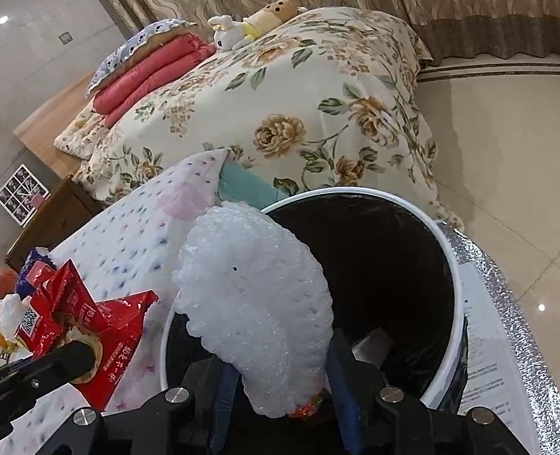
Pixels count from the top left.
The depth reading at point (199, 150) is 941 millimeters.
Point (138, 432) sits 57 millimeters from the camera.
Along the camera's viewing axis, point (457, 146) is 884 millimeters out.
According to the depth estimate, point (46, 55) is 1389 millimeters from the camera.
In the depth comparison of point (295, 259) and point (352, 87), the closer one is point (295, 259).
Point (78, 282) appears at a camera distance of 136 millimeters.
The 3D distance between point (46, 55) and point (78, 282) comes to 2220 millimeters.
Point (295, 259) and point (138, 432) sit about 73 millimeters from each other.
